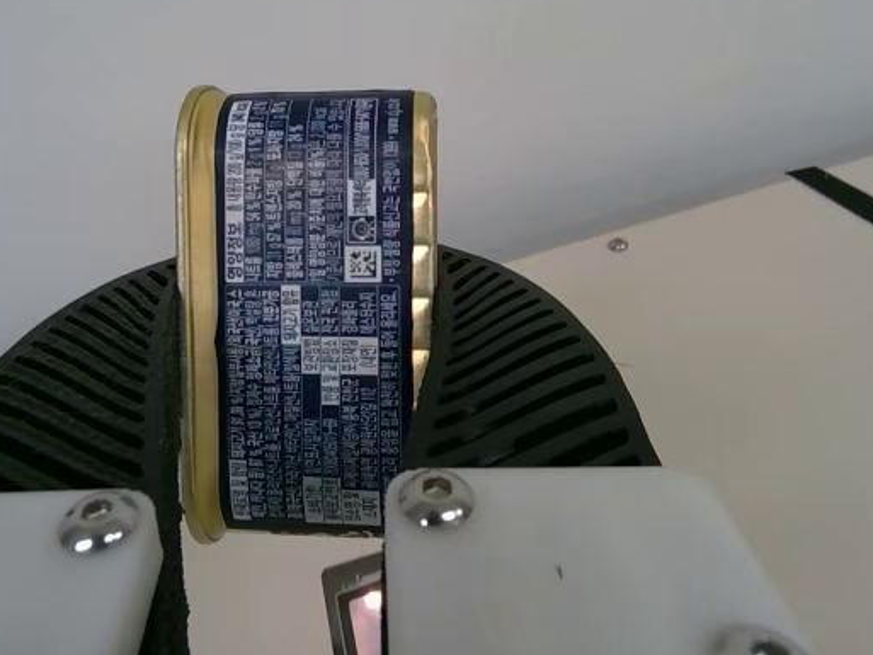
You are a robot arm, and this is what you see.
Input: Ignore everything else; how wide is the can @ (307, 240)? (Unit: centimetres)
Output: approx. 4.2 centimetres
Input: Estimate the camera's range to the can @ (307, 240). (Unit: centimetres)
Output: approx. 11.3 centimetres
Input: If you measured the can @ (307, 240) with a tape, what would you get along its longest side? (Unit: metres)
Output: approx. 0.077 metres
